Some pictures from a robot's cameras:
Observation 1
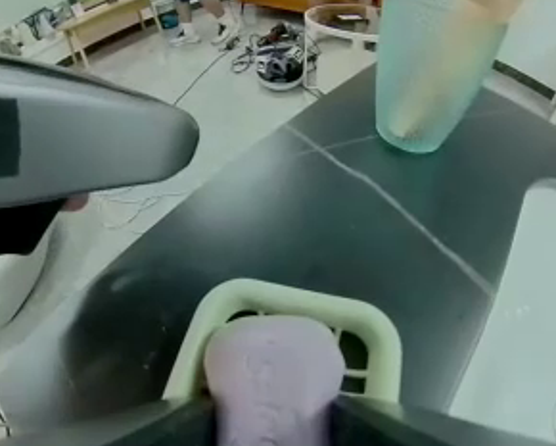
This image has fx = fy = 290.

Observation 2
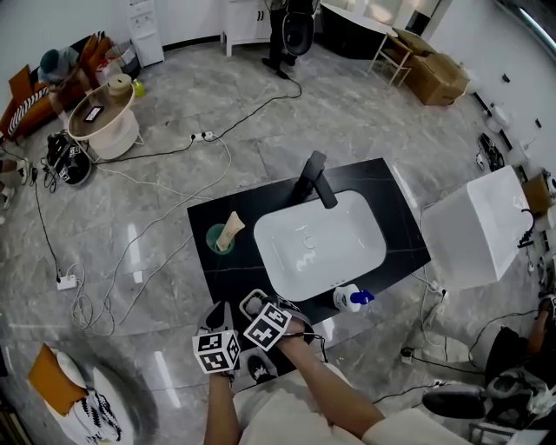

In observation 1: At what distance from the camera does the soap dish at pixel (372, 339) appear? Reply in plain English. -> About 109 millimeters from the camera.
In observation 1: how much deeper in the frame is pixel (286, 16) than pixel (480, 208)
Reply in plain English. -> 2297 millimeters farther.
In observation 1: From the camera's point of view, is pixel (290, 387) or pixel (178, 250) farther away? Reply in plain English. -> That's pixel (178, 250).
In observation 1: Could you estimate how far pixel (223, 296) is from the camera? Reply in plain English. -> 121 millimeters or so.
